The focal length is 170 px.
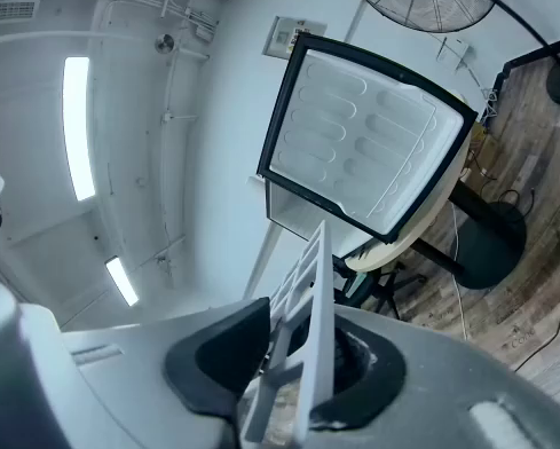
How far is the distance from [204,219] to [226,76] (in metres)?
2.053

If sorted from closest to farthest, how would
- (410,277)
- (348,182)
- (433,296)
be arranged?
(348,182) < (433,296) < (410,277)

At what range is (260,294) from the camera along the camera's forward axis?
3.196m

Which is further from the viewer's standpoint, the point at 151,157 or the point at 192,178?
the point at 192,178

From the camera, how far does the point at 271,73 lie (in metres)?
1.364

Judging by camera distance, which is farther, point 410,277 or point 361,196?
point 410,277

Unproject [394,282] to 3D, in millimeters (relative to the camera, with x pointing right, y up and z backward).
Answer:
(1028, -532, -1353)

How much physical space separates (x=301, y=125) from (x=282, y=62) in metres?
1.581

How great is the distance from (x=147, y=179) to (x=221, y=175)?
3.723 ft

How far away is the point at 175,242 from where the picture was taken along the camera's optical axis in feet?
9.812

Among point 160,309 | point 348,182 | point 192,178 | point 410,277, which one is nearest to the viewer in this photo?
point 348,182

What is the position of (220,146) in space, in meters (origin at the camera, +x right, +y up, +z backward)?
(-0.740, 0.961, -1.970)

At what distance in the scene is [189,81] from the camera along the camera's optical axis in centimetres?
156.9

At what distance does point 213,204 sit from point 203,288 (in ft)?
8.141

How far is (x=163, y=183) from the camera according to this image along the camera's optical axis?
2107 mm

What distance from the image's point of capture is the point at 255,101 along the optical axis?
1.559 m

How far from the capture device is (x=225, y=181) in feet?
7.186

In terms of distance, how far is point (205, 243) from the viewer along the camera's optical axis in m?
2.995

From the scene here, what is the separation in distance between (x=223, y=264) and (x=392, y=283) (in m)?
2.674

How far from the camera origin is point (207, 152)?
6.860 ft

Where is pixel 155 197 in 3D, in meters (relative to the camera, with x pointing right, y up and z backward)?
(-1.903, 0.396, -2.319)

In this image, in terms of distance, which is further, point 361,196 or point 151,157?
point 151,157

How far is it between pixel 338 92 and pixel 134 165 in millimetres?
2578
